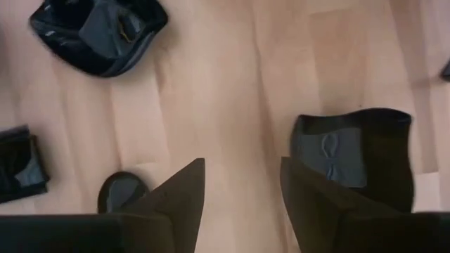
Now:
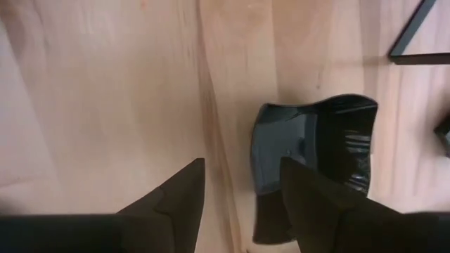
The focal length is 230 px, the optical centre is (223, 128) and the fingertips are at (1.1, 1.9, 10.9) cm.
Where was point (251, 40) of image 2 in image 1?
[297, 72]
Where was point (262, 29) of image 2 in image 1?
[306, 65]
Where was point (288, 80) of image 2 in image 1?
[331, 100]
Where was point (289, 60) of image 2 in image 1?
[331, 86]
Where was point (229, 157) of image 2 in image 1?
[280, 158]
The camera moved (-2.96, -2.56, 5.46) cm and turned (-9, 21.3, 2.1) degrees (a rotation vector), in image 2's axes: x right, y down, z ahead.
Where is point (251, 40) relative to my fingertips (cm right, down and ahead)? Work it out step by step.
In image 1: (297, 72)
Lens distortion: small
Without the rotation = (297, 72) rotated by (9, -21.3, -2.1) degrees = (208, 34)
Disparity in x = 208 − 251 = -43 px
Pixels from centre = 208 − 223 = -15 px
Depth = (focal length × move right − pixels from centre × move ahead) / disparity = (230 × (-2.96) − (-15) × 5.46) / (-43) = (-680.8 − (-81.9)) / (-43) = -598.9 / (-43) = 13.9 cm
Right of the camera = (x − centre x) × depth / focal length = (251 − 223) × 13.9 / 230 = 1.7 cm
Down from the camera = (y − centre y) × depth / focal length = (40 − 128) × 13.9 / 230 = -5.3 cm
Offset = (right, down, depth) − fingertips = (1.7, -5.3, 13.9) − (1.1, 1.9, 10.9) = (0.6, -7.2, 3.0) cm
Between the fingers? no
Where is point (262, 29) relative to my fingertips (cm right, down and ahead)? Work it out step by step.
In image 1: (306, 65)
Lens distortion: small
Without the rotation = (306, 65) rotated by (9, -21.3, -2.1) degrees = (216, 27)
Disparity in x = 216 − 262 = -46 px
Pixels from centre = 216 − 223 = -7 px
Depth = (focal length × move right − pixels from centre × move ahead) / disparity = (230 × (-2.96) − (-7) × 5.46) / (-46) = (-680.8 − (-38.22)) / (-46) = -642.58 / (-46) = 14.0 cm
Right of the camera = (x − centre x) × depth / focal length = (262 − 223) × 14.0 / 230 = 2.4 cm
Down from the camera = (y − centre y) × depth / focal length = (29 − 128) × 14.0 / 230 = -6.0 cm
Offset = (right, down, depth) − fingertips = (2.4, -6.0, 14.0) − (1.1, 1.9, 10.9) = (1.3, -7.9, 3.1) cm
Between the fingers? no
